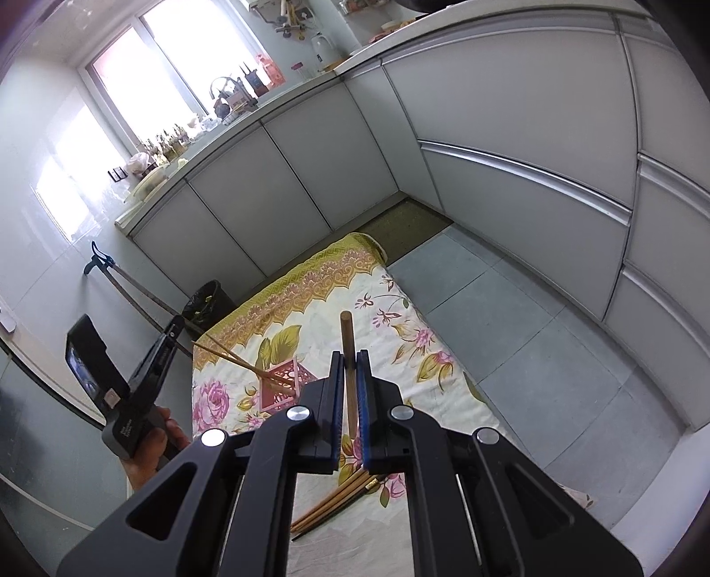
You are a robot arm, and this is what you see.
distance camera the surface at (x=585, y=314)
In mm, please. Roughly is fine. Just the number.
555

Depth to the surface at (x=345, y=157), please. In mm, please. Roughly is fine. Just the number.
1124

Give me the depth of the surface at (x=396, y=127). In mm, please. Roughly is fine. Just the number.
859

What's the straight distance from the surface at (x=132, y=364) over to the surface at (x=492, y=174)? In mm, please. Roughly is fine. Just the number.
1203

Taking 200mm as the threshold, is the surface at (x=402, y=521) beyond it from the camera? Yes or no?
yes

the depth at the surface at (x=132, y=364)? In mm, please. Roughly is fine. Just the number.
661

